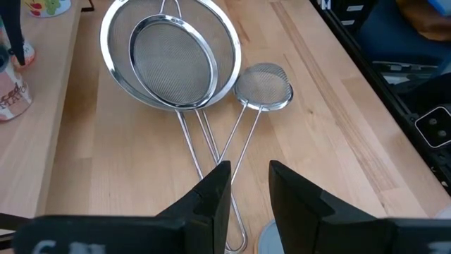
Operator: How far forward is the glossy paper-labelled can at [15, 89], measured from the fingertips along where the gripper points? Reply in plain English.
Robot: It's 135 millimetres.
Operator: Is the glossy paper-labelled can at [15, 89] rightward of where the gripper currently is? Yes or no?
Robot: No
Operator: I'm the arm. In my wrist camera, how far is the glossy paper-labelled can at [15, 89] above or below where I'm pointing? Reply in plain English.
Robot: The glossy paper-labelled can at [15, 89] is 15 millimetres up.
